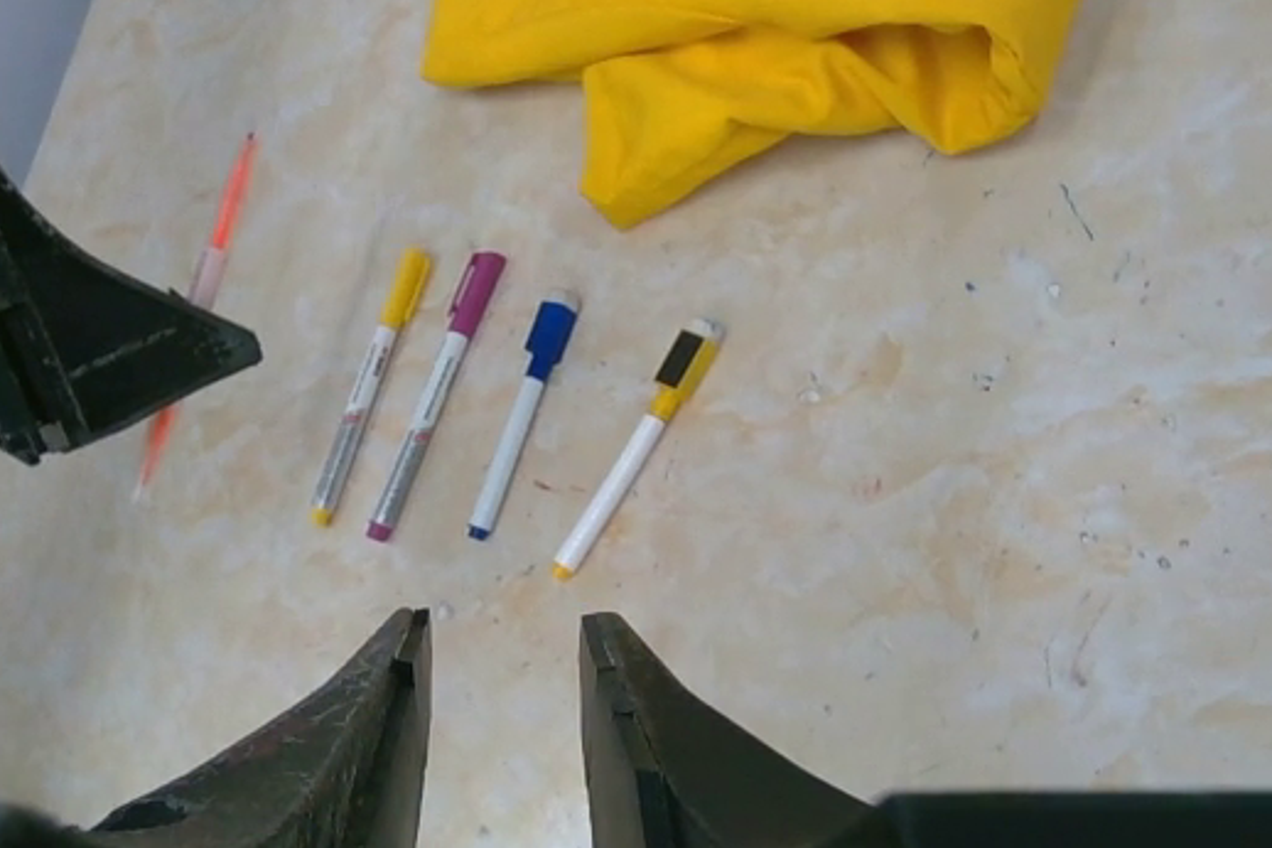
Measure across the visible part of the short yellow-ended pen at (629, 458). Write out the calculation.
Physical size ≈ 11.4 cm
Opposite edges: (558, 578), (712, 321)
Size in pixels = √((712 − 558)² + (578 − 321)²) = 300 px
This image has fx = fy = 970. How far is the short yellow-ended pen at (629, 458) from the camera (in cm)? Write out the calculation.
Distance from the camera = focal length × physical size / size in pixels = 970 × 11.4 / 300 = 36.9 cm
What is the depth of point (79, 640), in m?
0.536
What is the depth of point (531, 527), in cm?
39.3
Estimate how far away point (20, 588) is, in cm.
58.4
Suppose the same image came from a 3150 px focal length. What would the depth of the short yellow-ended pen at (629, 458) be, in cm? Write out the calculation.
Distance from the camera = focal length × physical size / size in pixels = 3150 × 11.4 / 300 = 119.7 cm
